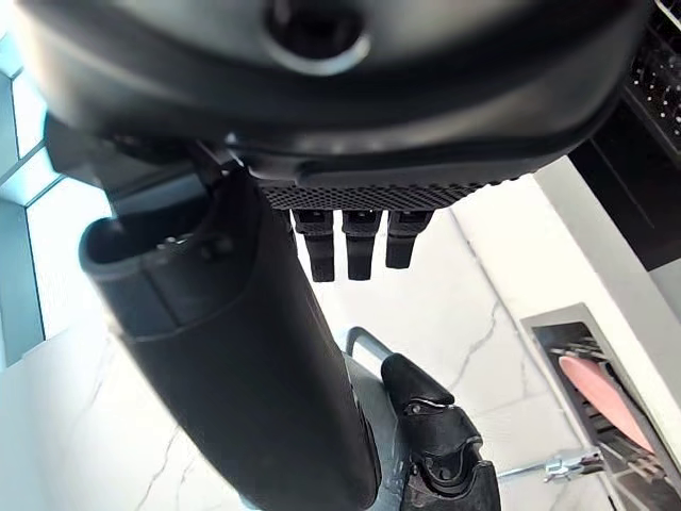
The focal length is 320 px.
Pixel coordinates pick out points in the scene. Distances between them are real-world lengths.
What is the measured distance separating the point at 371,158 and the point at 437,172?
0.052 ft

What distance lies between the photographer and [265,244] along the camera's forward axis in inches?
2.40

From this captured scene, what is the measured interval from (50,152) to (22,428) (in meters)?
1.272

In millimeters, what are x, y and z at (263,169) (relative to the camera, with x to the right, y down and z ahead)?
(-14, -18, 61)

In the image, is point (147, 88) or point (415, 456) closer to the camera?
point (147, 88)

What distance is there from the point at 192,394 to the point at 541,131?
80 mm

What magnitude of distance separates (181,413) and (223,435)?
0.010 meters

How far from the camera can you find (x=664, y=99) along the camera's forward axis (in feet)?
1.130

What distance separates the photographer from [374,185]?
0.070m

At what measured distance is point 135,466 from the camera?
0.782 meters

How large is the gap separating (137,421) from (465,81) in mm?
999

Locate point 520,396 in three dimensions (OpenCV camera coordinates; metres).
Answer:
(0.322, 0.228, 0.567)

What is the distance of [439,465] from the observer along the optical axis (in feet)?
0.572

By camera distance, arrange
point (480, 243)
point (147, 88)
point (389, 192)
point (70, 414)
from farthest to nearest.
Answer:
point (70, 414), point (480, 243), point (389, 192), point (147, 88)

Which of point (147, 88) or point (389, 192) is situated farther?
point (389, 192)

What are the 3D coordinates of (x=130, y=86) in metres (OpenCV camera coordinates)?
(-0.028, -0.024, 0.043)

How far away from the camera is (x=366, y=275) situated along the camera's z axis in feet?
0.576

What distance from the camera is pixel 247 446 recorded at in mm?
70

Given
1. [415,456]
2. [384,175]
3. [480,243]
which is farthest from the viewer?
[480,243]

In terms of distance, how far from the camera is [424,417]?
0.187 metres

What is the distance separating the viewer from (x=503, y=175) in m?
0.068

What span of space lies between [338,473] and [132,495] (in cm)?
98.2

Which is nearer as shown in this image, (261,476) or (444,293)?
(261,476)
